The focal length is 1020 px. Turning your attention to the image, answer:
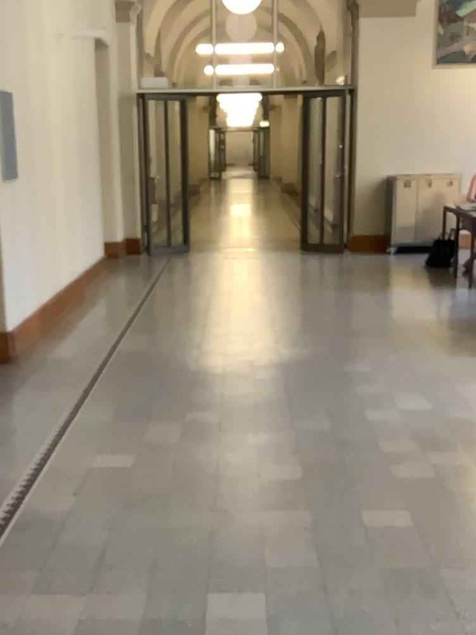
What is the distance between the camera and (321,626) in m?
3.10

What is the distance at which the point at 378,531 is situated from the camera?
12.7 feet

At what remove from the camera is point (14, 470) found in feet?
15.2

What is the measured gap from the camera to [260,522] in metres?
3.98

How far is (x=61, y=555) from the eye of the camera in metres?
3.67

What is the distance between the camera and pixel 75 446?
194 inches

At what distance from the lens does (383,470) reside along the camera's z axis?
4603 mm

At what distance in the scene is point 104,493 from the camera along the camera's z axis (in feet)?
14.1
